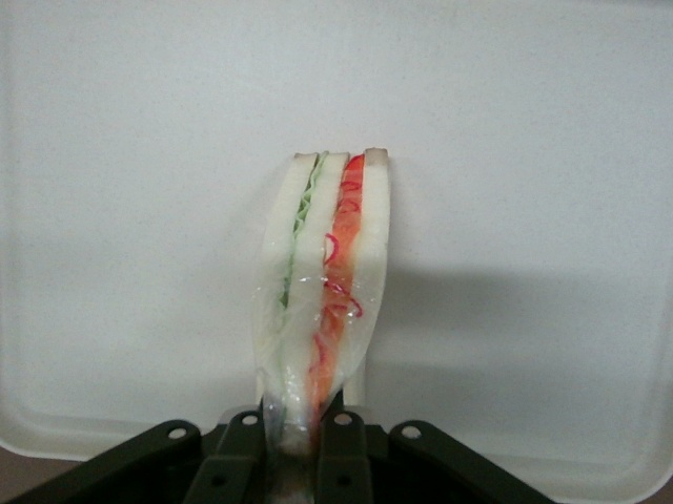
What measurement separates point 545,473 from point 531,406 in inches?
1.61

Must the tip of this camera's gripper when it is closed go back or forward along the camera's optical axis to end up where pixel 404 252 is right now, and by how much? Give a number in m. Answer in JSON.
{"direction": "forward", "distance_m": 0.045}

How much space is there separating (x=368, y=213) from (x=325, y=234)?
0.021 metres

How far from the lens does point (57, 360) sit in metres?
0.221

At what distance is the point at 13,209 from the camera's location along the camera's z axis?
208 millimetres

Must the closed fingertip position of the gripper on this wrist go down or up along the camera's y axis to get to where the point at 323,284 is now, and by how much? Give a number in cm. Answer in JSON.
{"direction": "up", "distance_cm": 4.3}

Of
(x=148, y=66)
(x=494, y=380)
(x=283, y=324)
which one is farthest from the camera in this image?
(x=494, y=380)

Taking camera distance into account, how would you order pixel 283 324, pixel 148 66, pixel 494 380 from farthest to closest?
pixel 494 380, pixel 148 66, pixel 283 324

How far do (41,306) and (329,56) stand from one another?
199 mm

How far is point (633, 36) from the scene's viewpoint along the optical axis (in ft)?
0.630

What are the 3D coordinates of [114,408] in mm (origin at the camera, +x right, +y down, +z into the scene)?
(-125, 84, 225)

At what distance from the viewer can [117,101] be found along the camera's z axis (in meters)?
0.199

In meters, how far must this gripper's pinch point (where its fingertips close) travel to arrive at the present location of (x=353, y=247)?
0.060

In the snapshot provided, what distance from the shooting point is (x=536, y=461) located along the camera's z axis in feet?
0.743

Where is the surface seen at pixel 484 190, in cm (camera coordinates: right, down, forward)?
(7.3, -3.4, 20.4)

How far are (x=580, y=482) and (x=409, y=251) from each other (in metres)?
0.163

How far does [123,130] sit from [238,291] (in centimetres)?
9.8

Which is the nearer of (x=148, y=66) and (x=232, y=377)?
(x=148, y=66)

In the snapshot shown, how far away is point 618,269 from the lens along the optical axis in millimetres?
209

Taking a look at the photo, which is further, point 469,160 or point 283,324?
point 469,160

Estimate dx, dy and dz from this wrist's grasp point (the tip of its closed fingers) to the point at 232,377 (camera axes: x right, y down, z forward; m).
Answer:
(-0.046, 0.013, 0.057)

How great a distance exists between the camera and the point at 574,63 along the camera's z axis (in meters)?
0.194

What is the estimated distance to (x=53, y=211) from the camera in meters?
0.208

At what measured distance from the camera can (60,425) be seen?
0.226 meters

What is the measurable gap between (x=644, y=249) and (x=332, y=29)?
0.626ft

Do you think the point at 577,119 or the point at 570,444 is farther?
the point at 570,444

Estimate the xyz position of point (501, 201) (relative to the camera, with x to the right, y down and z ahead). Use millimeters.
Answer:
(81, -28, 205)
